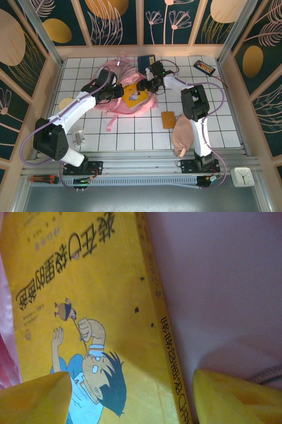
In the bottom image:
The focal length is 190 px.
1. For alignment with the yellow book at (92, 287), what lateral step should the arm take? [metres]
left 0.022 metres
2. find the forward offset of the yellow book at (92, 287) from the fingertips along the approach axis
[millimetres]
36 millimetres
